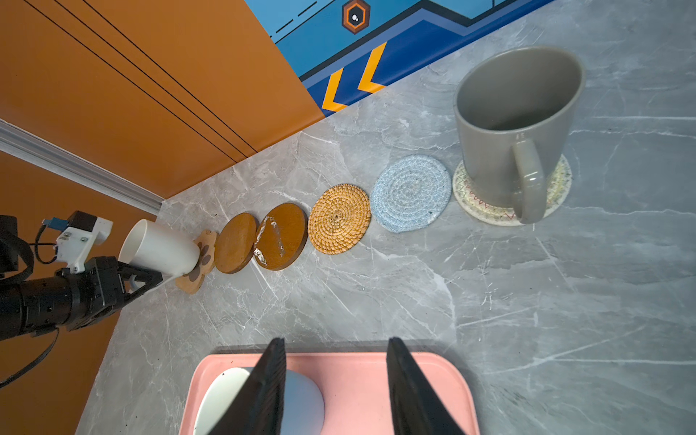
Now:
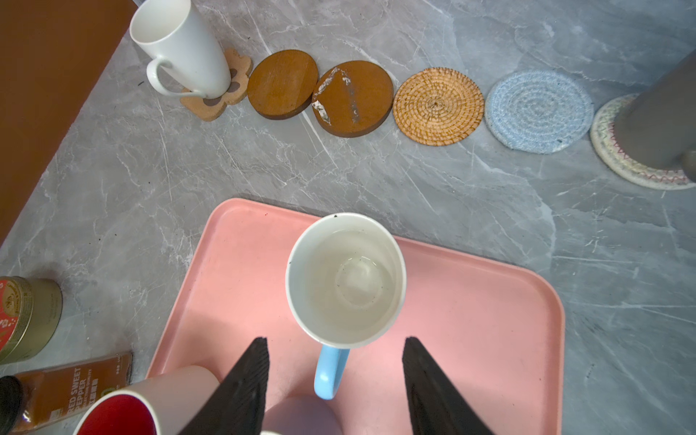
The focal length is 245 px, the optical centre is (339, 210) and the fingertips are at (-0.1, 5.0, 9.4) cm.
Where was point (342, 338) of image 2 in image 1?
out of view
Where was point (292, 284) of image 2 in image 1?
out of view
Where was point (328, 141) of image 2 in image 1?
[270, 277]
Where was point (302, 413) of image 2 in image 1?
out of view
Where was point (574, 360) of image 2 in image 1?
out of view
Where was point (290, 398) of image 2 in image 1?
out of view
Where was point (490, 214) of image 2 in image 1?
[395, 301]
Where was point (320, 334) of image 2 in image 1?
out of view
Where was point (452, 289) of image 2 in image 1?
[377, 393]
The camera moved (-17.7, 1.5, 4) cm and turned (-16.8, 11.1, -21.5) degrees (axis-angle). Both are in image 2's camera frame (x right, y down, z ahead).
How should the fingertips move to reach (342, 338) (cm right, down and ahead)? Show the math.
In image 1: out of view, so can't triangulate
Depth ~ 15.8 cm
Right of the camera ~ 0.2 cm
Down from the camera ~ 7.8 cm
From the fingertips = (right, down, depth) - fingertips = (0.2, 7.8, 15.8) - (-0.1, 5.0, 9.4) = (0.3, 2.8, 6.4) cm
Would the fingertips close on that exact spot? no
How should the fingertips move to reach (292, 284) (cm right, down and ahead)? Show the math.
In image 1: out of view, so can't triangulate
Depth ~ 17.1 cm
Right of the camera ~ -3.3 cm
Down from the camera ~ 4.9 cm
From the fingertips = (right, down, depth) - fingertips = (-3.3, 4.9, 17.1) - (-0.1, 5.0, 9.4) = (-3.2, -0.1, 7.7) cm
Would the fingertips close on that exact spot? no
